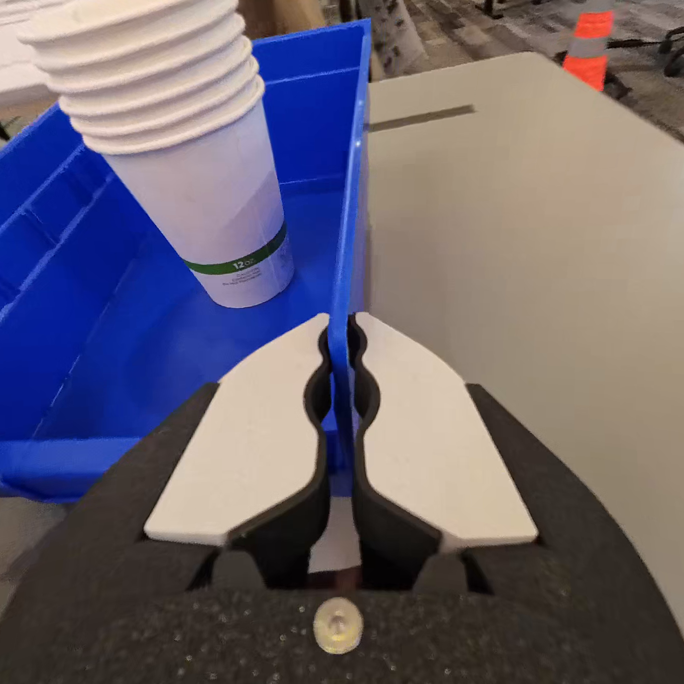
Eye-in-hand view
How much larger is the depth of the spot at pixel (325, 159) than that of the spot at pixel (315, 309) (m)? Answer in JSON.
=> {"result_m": 0.080}
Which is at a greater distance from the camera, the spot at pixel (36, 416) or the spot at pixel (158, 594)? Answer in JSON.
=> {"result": "spot at pixel (36, 416)"}
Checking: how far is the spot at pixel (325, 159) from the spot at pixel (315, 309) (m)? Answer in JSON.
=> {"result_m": 0.152}
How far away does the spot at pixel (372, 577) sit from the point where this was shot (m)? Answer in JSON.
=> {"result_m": 0.165}
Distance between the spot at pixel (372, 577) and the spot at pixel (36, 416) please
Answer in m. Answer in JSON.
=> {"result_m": 0.204}
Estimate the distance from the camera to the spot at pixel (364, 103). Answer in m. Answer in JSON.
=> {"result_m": 0.191}
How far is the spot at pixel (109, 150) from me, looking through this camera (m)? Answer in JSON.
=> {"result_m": 0.174}
